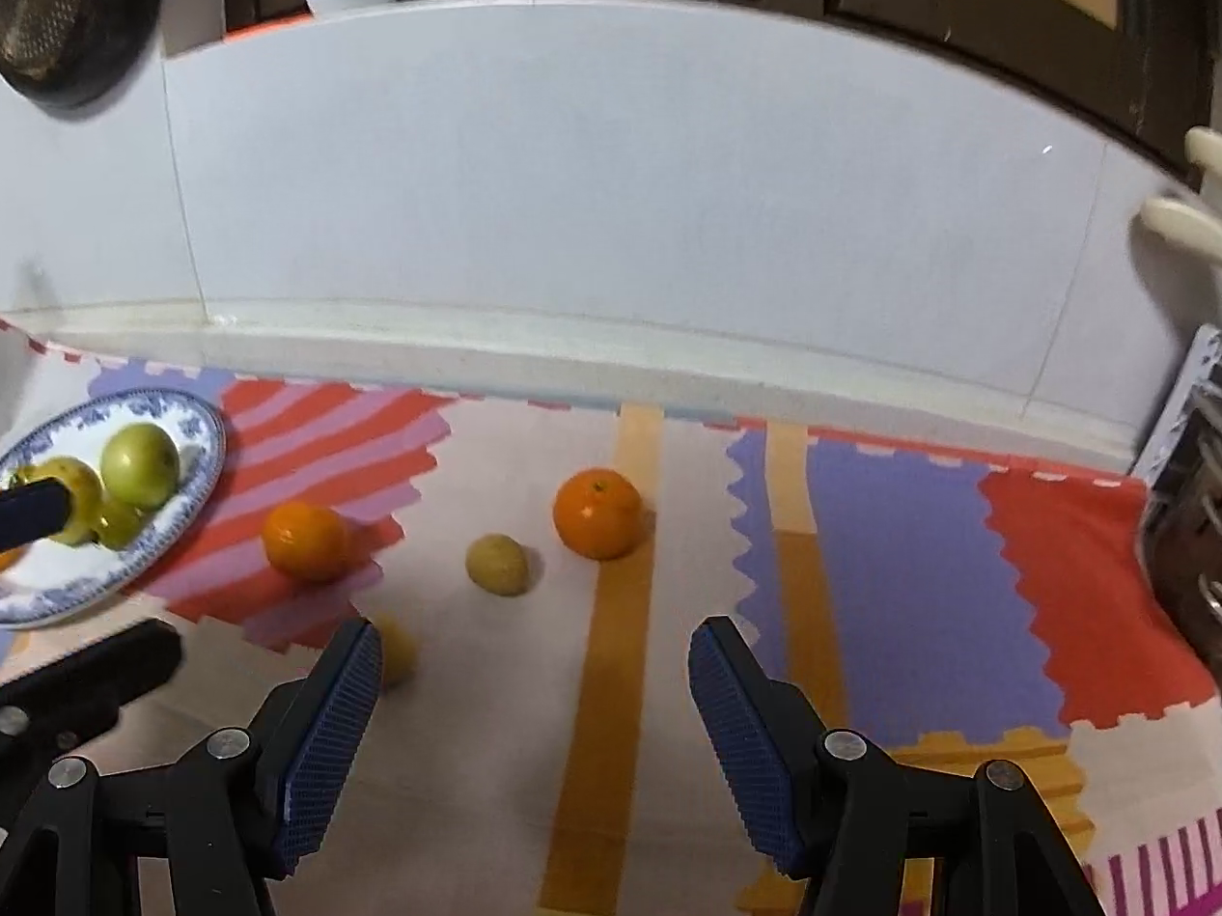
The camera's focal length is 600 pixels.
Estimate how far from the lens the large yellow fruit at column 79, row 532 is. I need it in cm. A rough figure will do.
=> 25 cm
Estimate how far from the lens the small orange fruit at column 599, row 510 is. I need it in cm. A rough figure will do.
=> 26 cm
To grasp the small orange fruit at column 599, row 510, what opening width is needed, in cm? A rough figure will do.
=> 4 cm
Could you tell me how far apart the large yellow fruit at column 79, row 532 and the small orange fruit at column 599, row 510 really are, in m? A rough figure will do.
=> 0.28 m
